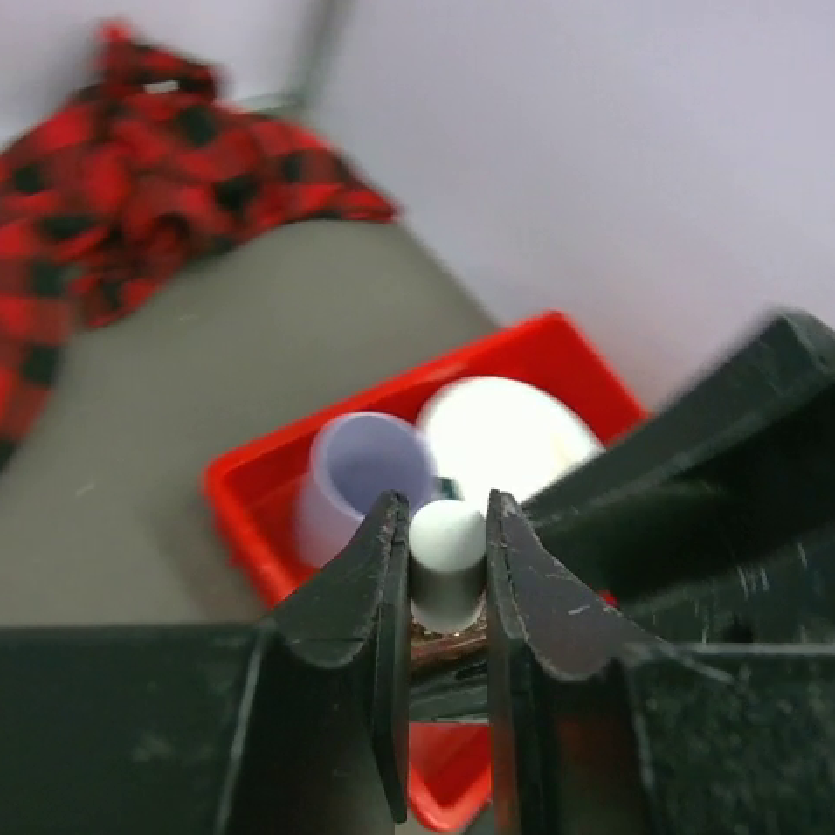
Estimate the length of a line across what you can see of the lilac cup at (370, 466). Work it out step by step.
True size ≈ 10.6 cm
Opposite edges: (296, 512), (420, 437)
Size in the image = sqrt((420 - 296)^2 + (512 - 437)^2) = 145 px
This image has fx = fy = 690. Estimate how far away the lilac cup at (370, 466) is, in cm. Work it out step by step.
Depth = focal length * true size / size in the image = 690 * 10.6 / 145 = 50.4 cm
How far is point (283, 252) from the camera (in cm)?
71.9
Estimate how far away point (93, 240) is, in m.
0.58
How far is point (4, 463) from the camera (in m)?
0.47
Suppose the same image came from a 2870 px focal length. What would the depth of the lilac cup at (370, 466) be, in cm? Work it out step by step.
Depth = focal length * true size / size in the image = 2870 * 10.6 / 145 = 209.8 cm
